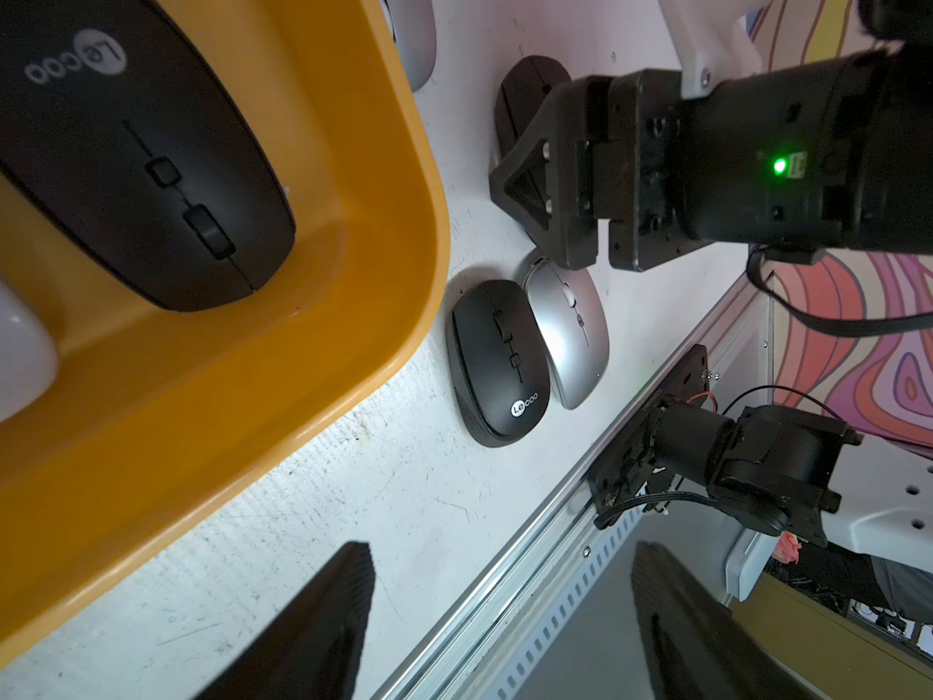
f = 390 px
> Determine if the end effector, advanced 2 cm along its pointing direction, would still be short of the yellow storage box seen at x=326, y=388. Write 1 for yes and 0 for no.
1
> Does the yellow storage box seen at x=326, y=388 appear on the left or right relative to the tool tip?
left
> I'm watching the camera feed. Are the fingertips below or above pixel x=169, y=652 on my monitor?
above
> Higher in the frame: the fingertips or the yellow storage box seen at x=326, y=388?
the yellow storage box seen at x=326, y=388
